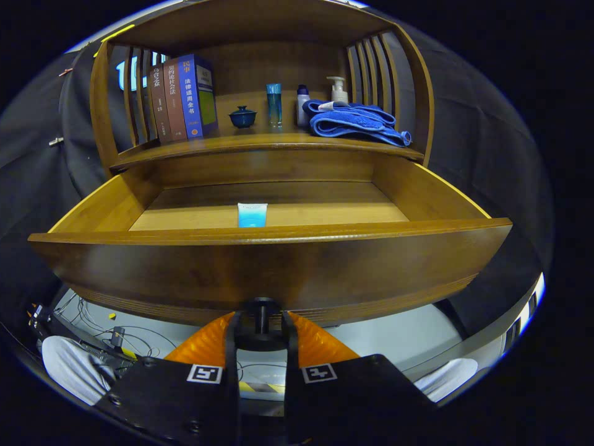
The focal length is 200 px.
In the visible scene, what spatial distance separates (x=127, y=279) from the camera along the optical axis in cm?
10.5

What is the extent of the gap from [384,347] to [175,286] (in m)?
0.858

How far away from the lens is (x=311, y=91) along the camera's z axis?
481 mm

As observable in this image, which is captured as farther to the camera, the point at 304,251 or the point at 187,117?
the point at 187,117

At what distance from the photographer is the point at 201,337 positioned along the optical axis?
0.085 meters

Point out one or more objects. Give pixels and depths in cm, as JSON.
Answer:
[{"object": "towel", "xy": [354, 122], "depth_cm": 28.3}, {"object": "knob", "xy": [262, 322], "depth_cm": 10.8}, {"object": "drawer", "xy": [265, 272], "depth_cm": 11.2}, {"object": "small bowl", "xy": [242, 116], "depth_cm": 41.6}]

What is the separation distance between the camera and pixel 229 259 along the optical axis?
0.342 feet

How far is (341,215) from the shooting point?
1.038 ft

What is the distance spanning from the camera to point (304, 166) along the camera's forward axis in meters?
0.397

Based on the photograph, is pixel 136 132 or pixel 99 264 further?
pixel 136 132

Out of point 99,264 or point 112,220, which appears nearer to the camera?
point 99,264

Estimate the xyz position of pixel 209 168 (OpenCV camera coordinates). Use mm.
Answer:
(-174, -130, 373)

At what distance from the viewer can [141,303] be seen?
0.120m

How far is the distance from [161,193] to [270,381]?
797 millimetres

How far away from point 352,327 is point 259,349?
30.26 inches

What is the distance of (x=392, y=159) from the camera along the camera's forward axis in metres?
0.342

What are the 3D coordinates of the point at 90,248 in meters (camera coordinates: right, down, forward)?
(-0.147, 0.019, 0.087)

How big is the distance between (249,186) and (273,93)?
0.286 metres
